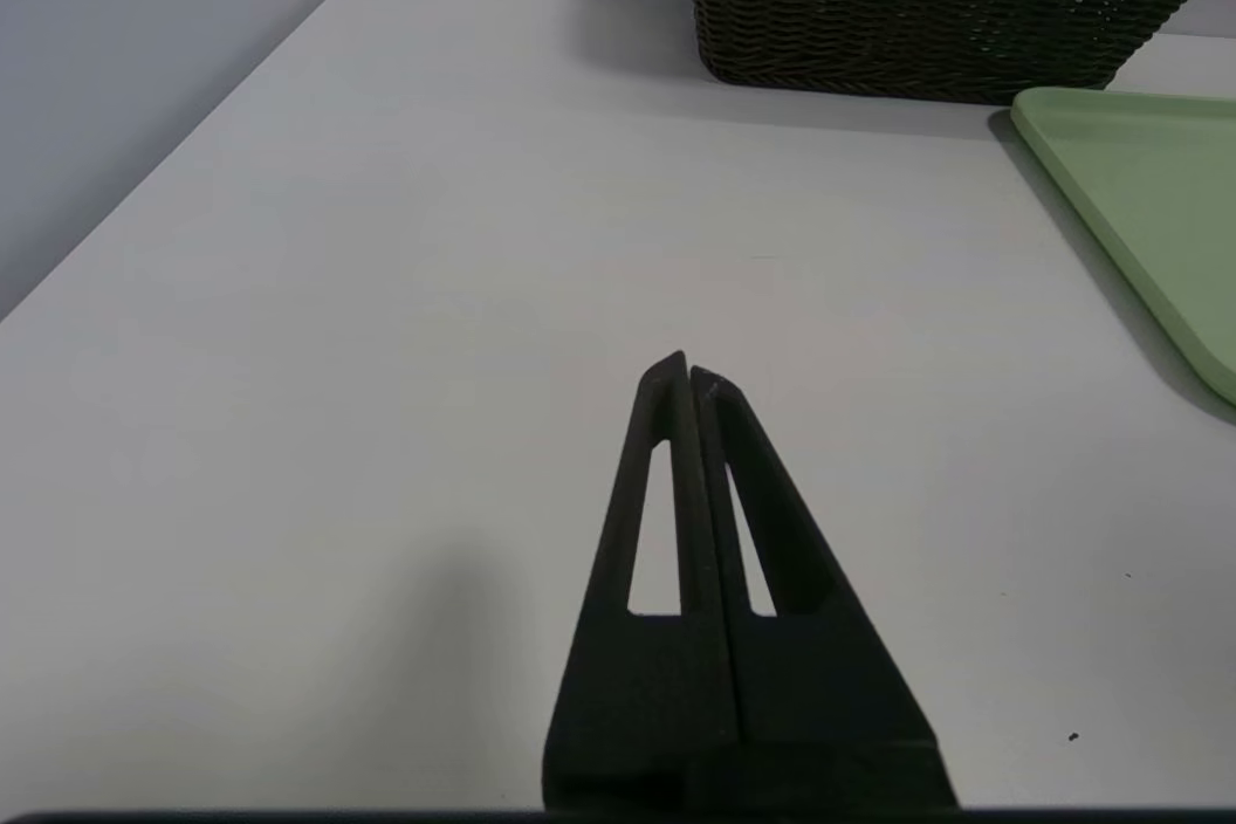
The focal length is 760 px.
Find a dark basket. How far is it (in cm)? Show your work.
Pixel: (949, 41)
Endpoints: (699, 42), (1142, 42)
Span in pixels = 1142 - 699 = 443 px
Real span ≈ 23.8 cm
Depth = focal length * real span / span in pixels = 760 * 23.8 / 443 = 40.8 cm
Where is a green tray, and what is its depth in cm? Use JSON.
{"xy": [1215, 187], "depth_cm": 37.6}
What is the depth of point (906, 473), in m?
0.235
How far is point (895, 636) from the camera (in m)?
0.195
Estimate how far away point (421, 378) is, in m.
0.255
